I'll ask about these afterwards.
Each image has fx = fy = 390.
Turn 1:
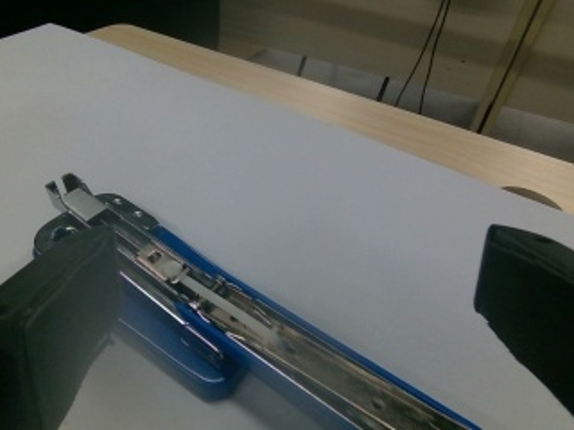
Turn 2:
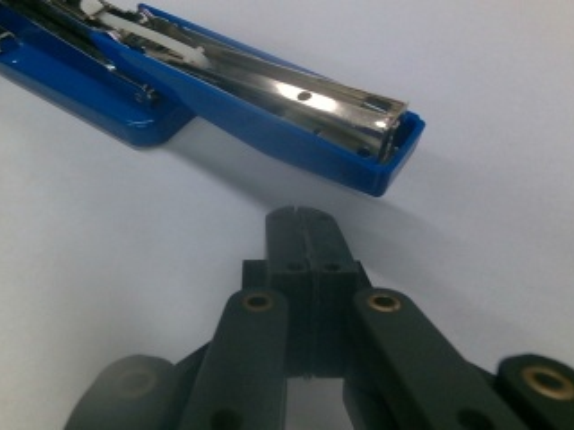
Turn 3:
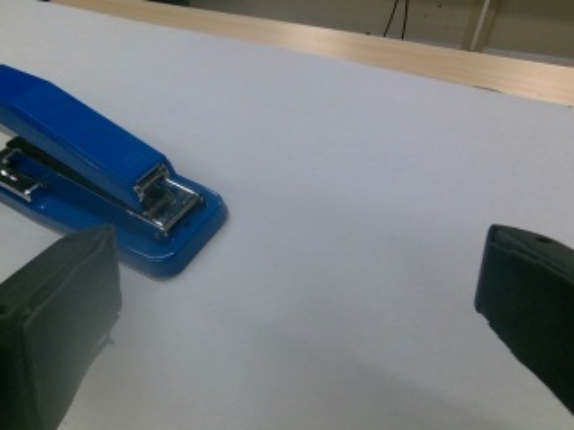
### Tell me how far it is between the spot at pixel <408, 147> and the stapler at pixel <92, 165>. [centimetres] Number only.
16.1

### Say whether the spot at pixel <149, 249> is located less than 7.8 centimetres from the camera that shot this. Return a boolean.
False

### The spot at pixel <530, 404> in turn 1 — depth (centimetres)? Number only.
16.6

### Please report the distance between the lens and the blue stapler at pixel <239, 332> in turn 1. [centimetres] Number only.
14.5

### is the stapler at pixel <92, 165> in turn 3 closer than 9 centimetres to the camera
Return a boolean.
False

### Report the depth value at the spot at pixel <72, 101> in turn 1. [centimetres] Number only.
32.5

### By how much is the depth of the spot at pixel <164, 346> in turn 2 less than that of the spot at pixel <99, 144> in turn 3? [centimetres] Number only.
5.3

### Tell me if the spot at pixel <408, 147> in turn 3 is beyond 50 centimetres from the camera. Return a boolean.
False

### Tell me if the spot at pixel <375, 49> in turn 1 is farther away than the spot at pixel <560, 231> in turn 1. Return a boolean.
True

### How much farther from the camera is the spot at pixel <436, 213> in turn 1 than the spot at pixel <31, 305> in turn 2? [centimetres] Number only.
13.6

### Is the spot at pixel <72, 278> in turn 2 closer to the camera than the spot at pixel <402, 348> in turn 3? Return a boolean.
True

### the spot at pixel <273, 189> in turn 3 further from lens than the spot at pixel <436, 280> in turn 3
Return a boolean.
True

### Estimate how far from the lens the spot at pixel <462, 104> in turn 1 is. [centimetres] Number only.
132.1

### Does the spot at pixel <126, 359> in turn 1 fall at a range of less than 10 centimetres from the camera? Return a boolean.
False

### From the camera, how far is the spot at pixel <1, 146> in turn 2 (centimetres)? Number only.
14.3

